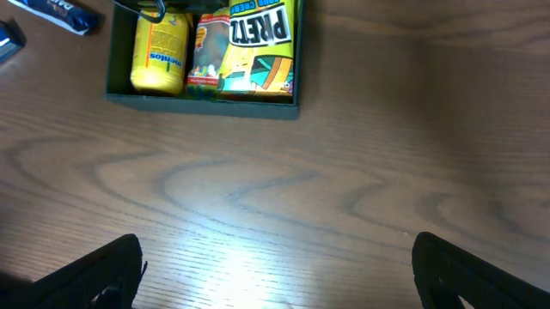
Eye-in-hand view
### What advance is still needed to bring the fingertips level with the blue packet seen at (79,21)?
roughly 12.1 inches

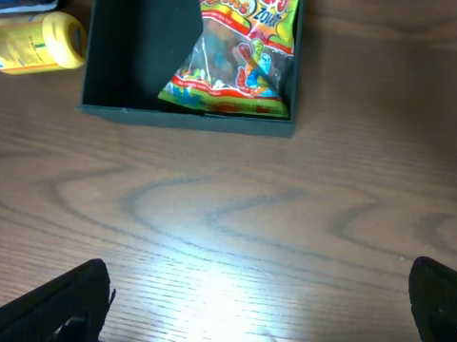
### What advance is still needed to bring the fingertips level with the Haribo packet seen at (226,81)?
roughly 9.8 inches

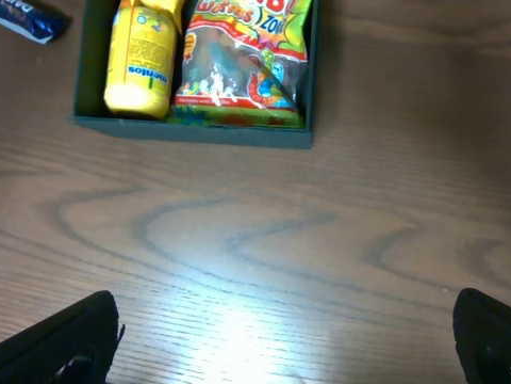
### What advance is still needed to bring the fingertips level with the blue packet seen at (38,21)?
roughly 12.2 inches

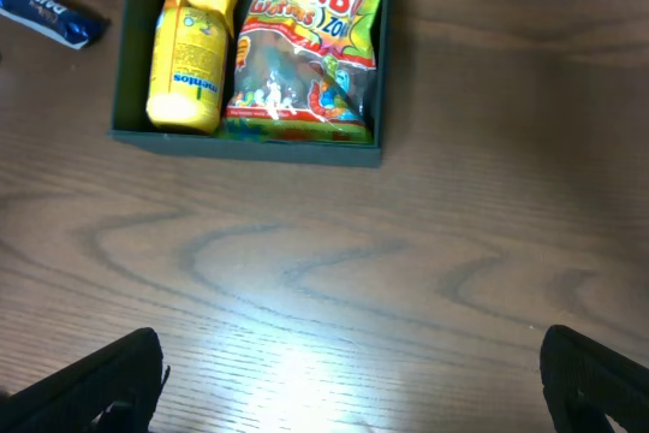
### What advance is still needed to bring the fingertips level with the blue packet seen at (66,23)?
roughly 12.2 inches

